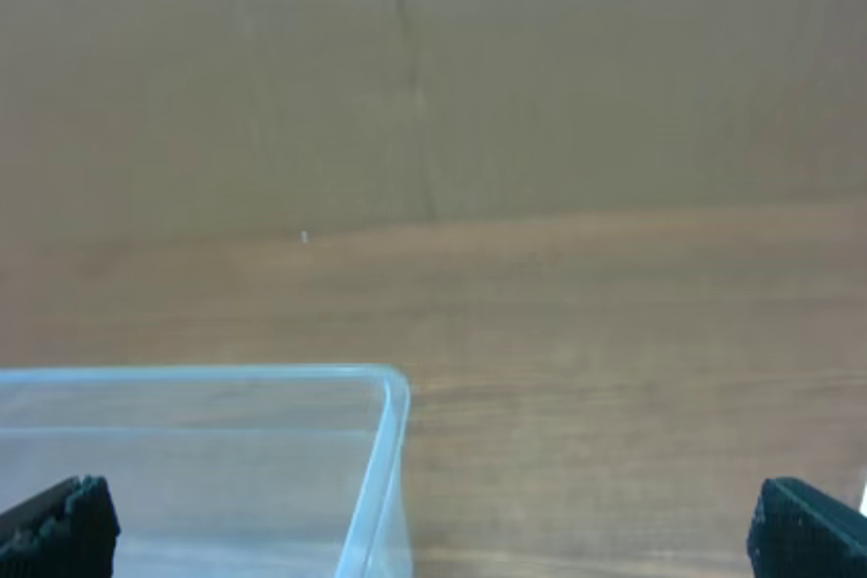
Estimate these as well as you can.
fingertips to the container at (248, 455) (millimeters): 236
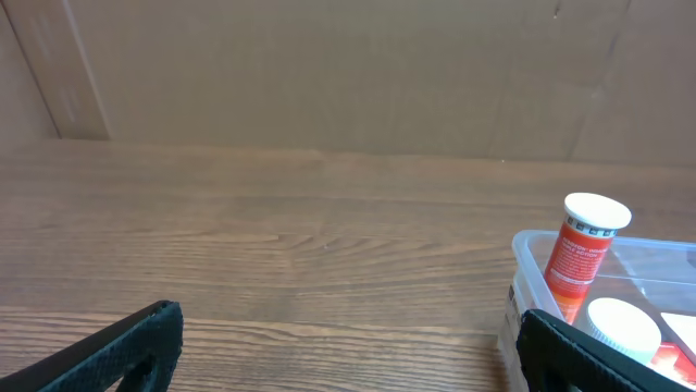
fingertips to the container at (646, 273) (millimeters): 281
